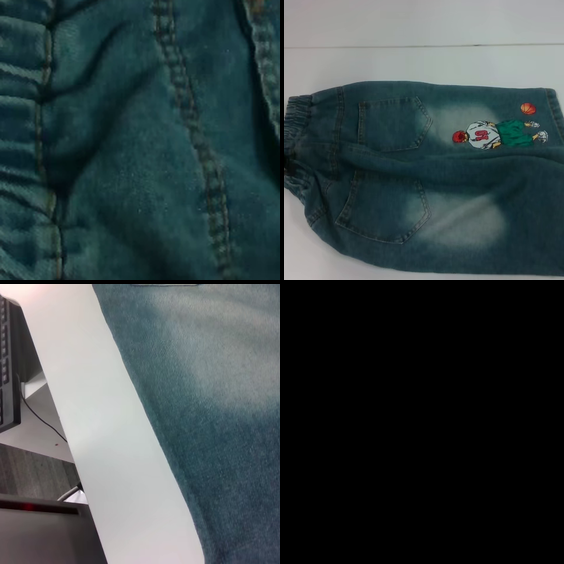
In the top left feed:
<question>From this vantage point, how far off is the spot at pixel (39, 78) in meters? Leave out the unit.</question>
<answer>0.243</answer>
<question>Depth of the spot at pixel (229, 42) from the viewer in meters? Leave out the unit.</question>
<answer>0.295</answer>
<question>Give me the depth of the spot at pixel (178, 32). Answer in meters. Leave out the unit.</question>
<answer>0.281</answer>
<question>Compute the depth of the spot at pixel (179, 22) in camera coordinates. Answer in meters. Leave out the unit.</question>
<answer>0.282</answer>
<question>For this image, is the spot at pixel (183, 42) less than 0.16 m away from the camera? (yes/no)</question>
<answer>no</answer>
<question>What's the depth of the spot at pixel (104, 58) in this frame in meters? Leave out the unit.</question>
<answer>0.258</answer>
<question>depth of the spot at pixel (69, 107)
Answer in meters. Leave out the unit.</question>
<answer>0.248</answer>
